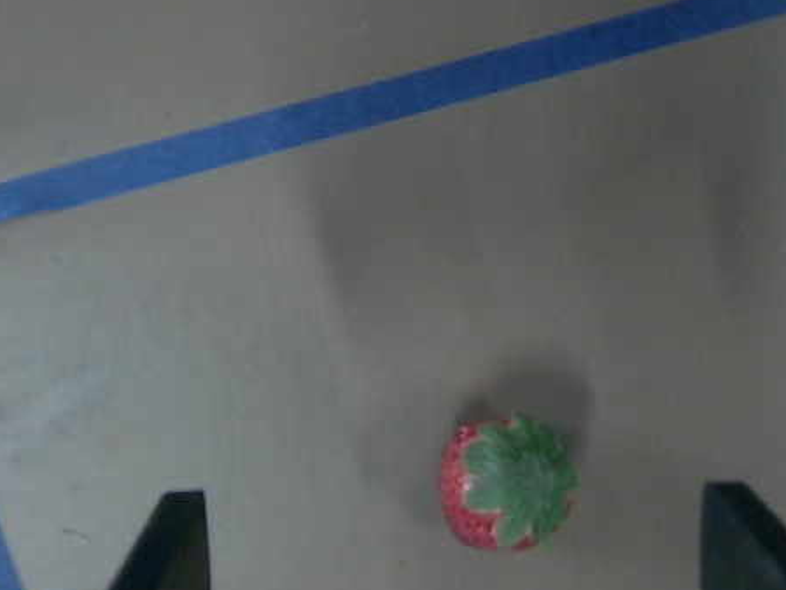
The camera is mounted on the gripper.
The small red strawberry: left or right of the hand?

Going by the photo, right.

Report the distance the small red strawberry lies ahead of the fingertips along the gripper's heading. I need it in centimetres.

2.3 cm from the fingertips.

